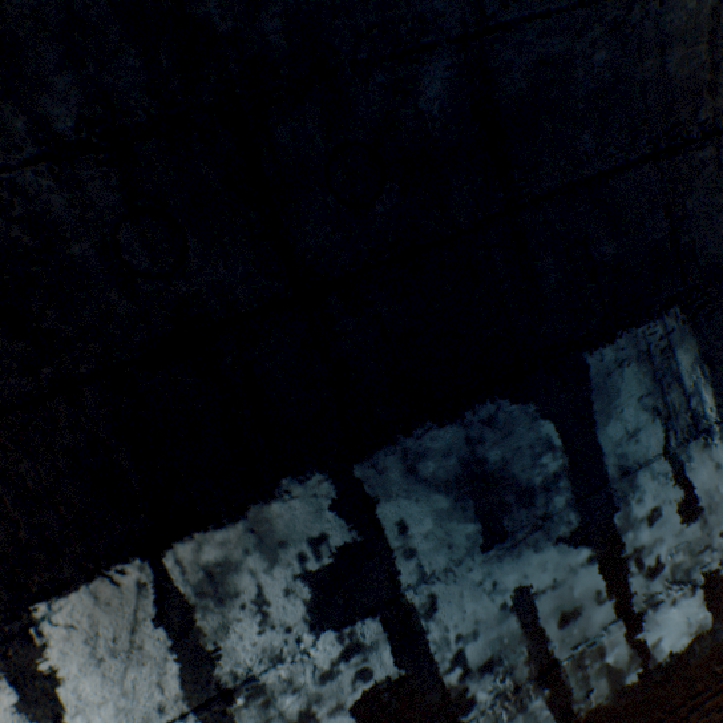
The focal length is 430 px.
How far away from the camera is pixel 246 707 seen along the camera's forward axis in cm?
83

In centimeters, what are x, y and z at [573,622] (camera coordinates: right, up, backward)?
(49, -61, -101)

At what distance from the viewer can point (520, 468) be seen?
96 centimetres

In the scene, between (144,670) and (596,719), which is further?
(596,719)

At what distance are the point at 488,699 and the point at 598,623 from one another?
0.32 meters

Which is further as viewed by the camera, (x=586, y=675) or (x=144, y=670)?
(x=586, y=675)

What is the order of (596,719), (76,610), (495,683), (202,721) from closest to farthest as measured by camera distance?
1. (76,610)
2. (202,721)
3. (495,683)
4. (596,719)

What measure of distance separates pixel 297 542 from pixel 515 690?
2.07 ft

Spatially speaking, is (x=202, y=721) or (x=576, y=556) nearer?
(x=202, y=721)

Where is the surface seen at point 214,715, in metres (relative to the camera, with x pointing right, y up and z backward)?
(-0.29, -0.69, -0.82)

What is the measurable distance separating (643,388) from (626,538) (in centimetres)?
36

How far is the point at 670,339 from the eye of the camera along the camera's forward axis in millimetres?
1046

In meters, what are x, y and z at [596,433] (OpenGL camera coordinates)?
(0.54, -0.17, -1.00)

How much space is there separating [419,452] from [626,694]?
2.71ft

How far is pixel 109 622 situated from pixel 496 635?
80cm

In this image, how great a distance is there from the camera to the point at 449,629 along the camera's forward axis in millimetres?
931

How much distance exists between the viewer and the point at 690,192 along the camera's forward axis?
3.39ft

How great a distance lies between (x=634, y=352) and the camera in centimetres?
102

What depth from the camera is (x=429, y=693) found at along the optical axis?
924mm

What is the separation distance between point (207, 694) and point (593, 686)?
0.89m

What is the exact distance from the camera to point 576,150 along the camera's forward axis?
93 cm

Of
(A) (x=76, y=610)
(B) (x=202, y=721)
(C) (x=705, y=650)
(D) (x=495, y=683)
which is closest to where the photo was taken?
(A) (x=76, y=610)

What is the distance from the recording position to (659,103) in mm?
971
